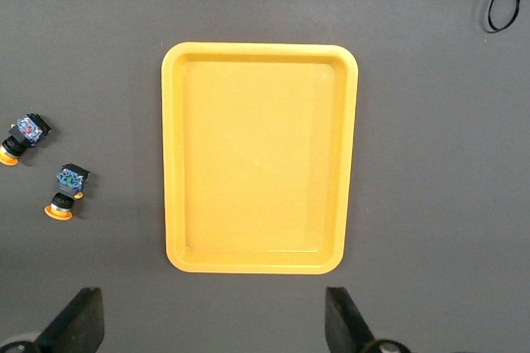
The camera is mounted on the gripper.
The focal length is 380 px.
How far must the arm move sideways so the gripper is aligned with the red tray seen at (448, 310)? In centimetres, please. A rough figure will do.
not in frame
